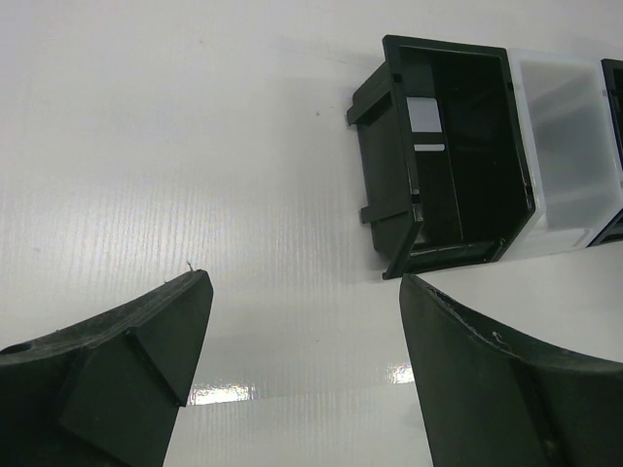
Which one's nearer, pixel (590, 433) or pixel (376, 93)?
Pixel (590, 433) sits closer.
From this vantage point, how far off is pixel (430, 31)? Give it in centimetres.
I'd say 38.4 cm.
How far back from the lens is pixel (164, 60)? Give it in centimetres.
Around 29.5 cm.
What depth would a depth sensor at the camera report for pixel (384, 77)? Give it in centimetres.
27.8 cm, roughly.
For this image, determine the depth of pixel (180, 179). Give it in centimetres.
Estimated at 28.9 cm.
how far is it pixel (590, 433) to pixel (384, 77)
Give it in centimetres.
About 26.8 cm, straight-line.
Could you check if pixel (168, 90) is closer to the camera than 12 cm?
No.
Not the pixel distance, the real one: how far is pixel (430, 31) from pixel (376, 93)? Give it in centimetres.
approx 15.4 cm
